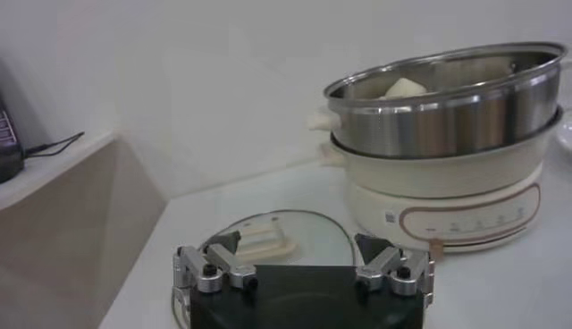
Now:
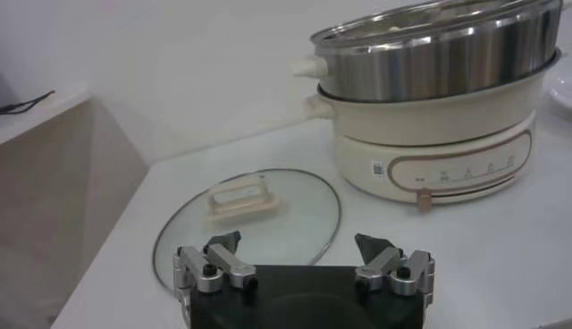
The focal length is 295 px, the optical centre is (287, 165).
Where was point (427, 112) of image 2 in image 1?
[436, 168]
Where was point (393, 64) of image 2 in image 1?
[403, 125]
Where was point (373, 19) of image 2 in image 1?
[382, 69]
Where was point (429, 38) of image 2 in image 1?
[436, 104]
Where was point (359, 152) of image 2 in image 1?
[372, 200]
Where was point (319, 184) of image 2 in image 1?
[333, 227]
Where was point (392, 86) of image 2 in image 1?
[403, 144]
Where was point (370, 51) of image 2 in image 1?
[380, 112]
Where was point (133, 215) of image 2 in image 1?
[153, 254]
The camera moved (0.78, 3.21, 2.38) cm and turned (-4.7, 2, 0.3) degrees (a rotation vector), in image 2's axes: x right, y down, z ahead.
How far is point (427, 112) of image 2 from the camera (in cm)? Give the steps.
Match in image 1: (436, 168)
Lens distortion: small
With the camera's turn undone = (436, 168) rotated by (4.7, -2, -0.3) degrees = (424, 143)
Disparity in y = 143 − 112 = 31 px
Pixels from centre = 143 − 165 = -22 px
Depth = (focal length × move down − pixels from centre × move ahead) ÷ disparity = (295 × 3.21 − (-22) × 2.38) ÷ 31 = (946.95 − (-52.36)) ÷ 31 = 999.31 ÷ 31 = 32.2 cm
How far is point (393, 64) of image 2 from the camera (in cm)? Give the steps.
Match in image 1: (403, 125)
Lens distortion: small
With the camera's turn undone = (403, 125) rotated by (4.7, -2, -0.3) degrees = (393, 100)
Disparity in y = 100 − 64 = 36 px
Pixels from centre = 100 − 165 = -65 px
Depth = (focal length × move down − pixels from centre × move ahead) ÷ disparity = (295 × 3.21 − (-65) × 2.38) ÷ 36 = (946.95 − (-154.7)) ÷ 36 = 1101.65 ÷ 36 = 30.6 cm
